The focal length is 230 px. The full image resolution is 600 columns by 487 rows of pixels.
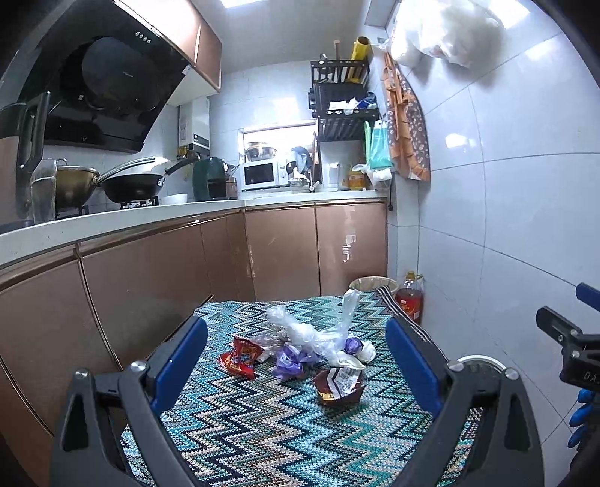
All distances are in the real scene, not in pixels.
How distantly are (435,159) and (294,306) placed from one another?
92.3 cm

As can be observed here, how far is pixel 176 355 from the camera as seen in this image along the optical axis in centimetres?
7.8

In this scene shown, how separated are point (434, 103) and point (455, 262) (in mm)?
731

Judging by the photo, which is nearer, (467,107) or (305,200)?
(467,107)

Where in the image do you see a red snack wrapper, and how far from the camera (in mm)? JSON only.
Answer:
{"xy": [239, 355], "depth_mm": 386}

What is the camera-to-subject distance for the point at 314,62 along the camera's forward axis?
1135mm

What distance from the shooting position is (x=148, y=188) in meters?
0.827

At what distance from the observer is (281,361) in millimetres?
357

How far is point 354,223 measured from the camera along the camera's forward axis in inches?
54.80

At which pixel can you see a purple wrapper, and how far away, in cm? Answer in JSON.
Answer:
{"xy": [288, 362], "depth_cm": 35.5}

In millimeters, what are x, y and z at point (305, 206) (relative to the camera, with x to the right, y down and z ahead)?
(52, -275, 1395)

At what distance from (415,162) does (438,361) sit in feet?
3.907

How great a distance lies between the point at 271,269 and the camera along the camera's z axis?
1504mm

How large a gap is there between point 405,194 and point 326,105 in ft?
2.567

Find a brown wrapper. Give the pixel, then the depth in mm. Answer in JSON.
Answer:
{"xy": [339, 384], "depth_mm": 334}

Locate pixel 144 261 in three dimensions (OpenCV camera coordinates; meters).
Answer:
(-0.404, 0.026, 0.516)

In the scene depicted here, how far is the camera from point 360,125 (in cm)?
137.5

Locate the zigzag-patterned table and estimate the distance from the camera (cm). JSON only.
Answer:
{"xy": [262, 430], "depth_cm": 25.6}

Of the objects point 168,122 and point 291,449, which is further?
point 168,122

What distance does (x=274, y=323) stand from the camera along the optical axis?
0.381 metres
